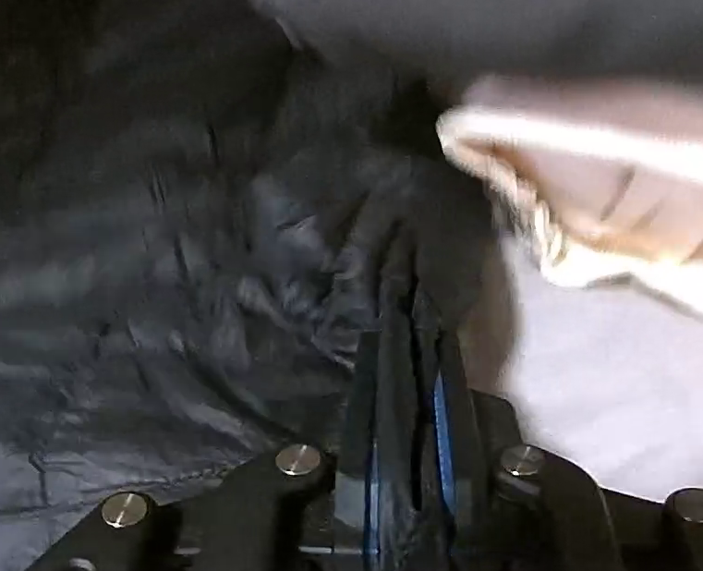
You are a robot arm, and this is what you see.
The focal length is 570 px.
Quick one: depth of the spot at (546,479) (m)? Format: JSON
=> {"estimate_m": 0.078}
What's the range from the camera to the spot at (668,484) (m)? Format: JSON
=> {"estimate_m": 0.129}
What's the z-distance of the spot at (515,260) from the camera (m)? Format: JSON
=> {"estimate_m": 0.194}
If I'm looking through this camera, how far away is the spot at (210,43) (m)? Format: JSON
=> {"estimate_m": 0.304}
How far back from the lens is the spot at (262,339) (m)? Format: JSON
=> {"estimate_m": 0.180}
